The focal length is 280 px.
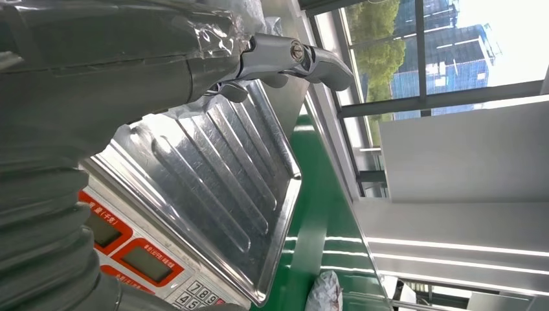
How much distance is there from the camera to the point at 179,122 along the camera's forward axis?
270 mm

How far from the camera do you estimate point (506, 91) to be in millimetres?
2353

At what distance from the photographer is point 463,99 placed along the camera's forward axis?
250.6 centimetres
